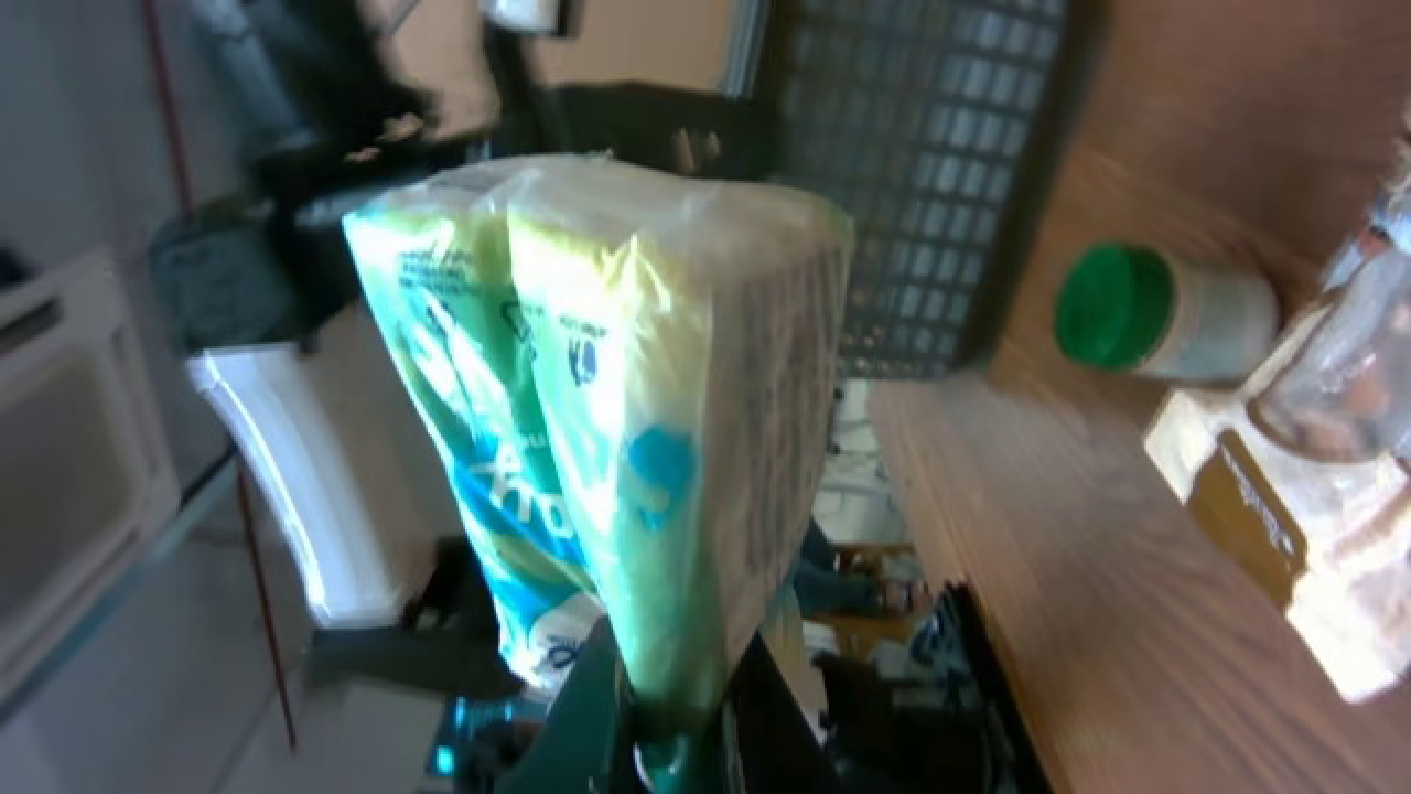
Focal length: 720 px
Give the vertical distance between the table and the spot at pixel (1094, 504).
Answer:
0 millimeters
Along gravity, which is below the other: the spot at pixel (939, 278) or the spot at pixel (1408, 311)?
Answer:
The spot at pixel (1408, 311)
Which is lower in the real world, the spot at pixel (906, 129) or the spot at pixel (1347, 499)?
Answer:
The spot at pixel (1347, 499)
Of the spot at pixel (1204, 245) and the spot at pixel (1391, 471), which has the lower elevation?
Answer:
The spot at pixel (1204, 245)
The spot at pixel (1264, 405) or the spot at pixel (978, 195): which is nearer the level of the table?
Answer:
The spot at pixel (1264, 405)
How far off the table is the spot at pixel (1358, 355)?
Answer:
23 millimeters
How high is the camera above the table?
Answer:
314 millimeters
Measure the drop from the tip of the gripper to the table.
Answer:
299 millimeters
